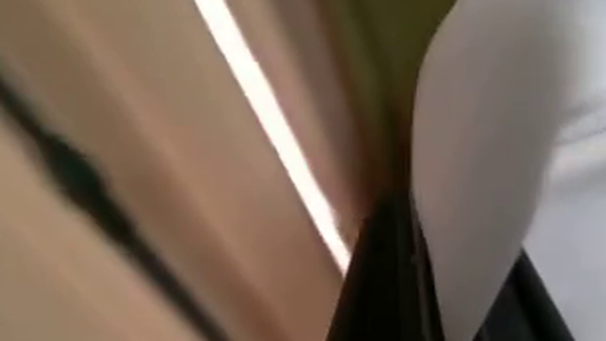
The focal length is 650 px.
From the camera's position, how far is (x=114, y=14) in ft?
1.82

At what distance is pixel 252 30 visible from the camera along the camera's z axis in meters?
0.61

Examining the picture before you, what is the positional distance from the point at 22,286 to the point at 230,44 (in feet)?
1.09

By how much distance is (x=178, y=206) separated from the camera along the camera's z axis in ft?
2.32

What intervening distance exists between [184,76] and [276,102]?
9.9cm

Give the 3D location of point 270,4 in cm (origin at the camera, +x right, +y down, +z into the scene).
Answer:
(-2.6, -14.7, 60.5)

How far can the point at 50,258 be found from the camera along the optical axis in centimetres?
67.7

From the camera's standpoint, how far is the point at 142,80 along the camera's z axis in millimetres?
597

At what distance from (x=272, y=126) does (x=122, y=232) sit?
21.8cm

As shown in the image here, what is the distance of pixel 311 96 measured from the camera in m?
0.69

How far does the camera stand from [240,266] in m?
0.79

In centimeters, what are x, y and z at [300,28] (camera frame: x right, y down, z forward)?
(0.0, -13.5, 64.1)

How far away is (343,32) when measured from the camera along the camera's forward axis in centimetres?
67.1

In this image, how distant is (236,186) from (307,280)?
8.00 inches

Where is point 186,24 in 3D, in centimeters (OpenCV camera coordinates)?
(-9.5, -12.1, 57.5)

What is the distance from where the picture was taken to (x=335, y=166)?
753 millimetres

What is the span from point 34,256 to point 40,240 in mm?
19
